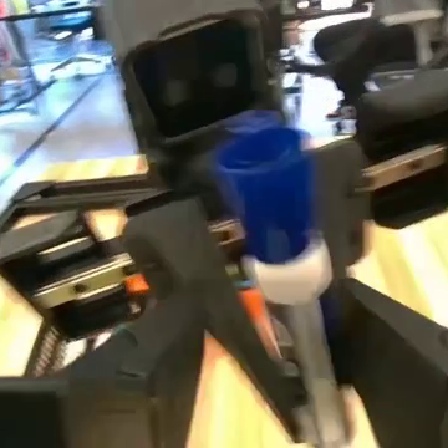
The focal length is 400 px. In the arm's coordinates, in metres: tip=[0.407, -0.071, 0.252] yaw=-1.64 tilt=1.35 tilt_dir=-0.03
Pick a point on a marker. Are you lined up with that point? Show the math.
Marker: pixel (271, 198)
Where the gripper would land if lowered straight down: below the image
Offset right in the image ~ 0.003 m
Offset up in the image ~ -0.011 m, after correcting for the viewing angle (in raw pixels, the point is above the landing spot)
Image right, in the arm's axes = (cos(yaw), sin(yaw)) = (cos(-1.64), sin(-1.64)) = (-0.069, -0.998)
Image up, in the arm's axes = (-sin(yaw), cos(yaw)) = (0.998, -0.069)
Move = offset right * image right + offset up * image up = 0.003 * (-0.069, -0.998) + (-0.011) * (0.998, -0.069) = (-0.011, -0.002) m
Goal = tip + move = (0.407, -0.071) + (-0.011, -0.002) = (0.396, -0.073) m
Length of the move = sqrt((-0.011)**2 + (-0.002)**2) = 0.011 m
Lined up (within 0.02 m)? 0.011 < 0.02, so yes
